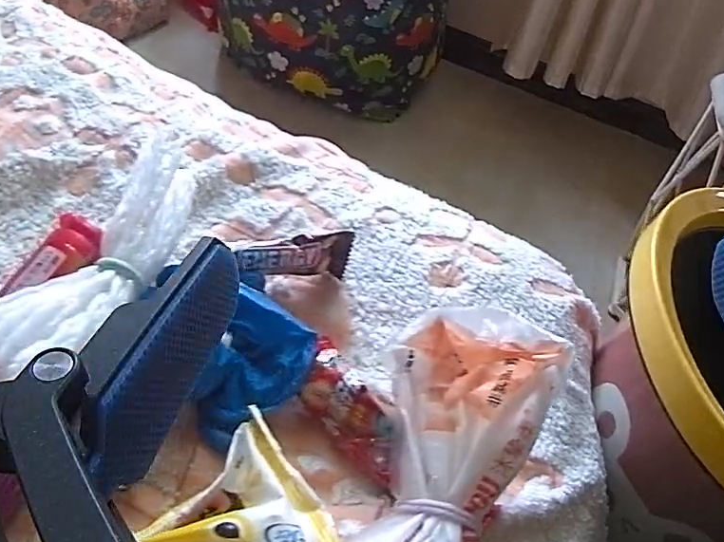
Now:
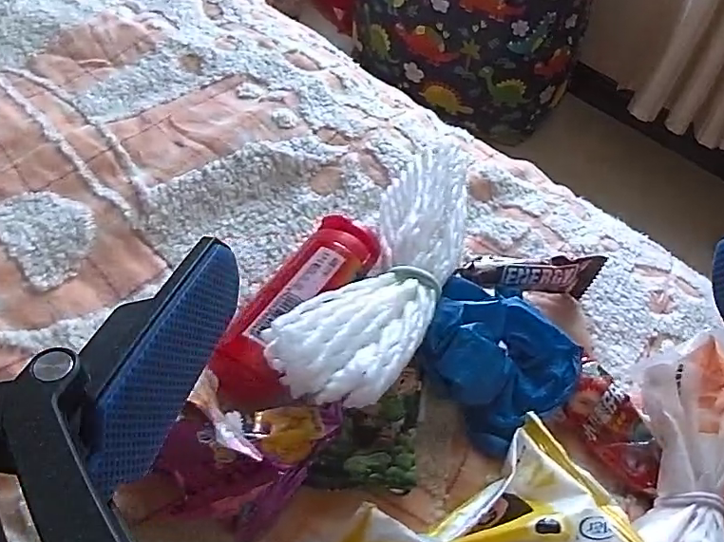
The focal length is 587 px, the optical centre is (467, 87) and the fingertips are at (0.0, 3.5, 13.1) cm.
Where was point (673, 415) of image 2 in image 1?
[405, 408]
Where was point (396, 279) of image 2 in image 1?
[98, 271]
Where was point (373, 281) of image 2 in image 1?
[76, 274]
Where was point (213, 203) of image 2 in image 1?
out of view
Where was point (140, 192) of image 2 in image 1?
out of view
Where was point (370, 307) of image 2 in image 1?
[56, 300]
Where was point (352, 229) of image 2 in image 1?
[80, 226]
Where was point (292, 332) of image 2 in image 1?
out of view
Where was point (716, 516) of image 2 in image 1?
[447, 529]
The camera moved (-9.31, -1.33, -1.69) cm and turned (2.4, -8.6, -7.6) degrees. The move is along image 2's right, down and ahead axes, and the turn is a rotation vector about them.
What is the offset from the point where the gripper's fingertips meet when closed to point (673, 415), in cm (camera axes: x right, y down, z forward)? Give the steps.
Same point in image 1: (405, 408)
Lens distortion: too large to triangulate
Depth by eye ≈ 19.8 cm
Right of the camera ≈ 8.2 cm
Down from the camera ≈ 13.2 cm
Offset = (right, down, depth) − fingertips = (8.2, 13.2, 19.8) − (0.0, 3.5, 13.1) = (8.2, 9.7, 6.7) cm
Between the fingers? no
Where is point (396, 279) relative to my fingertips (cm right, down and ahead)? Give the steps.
Same point in image 1: (98, 271)
Lens distortion: too large to triangulate
Depth by eye ≈ 21.6 cm
Right of the camera ≈ -2.7 cm
Down from the camera ≈ 7.4 cm
Offset = (right, down, depth) − fingertips = (-2.7, 7.4, 21.6) − (0.0, 3.5, 13.1) = (-2.7, 3.9, 8.5) cm
Between the fingers? no
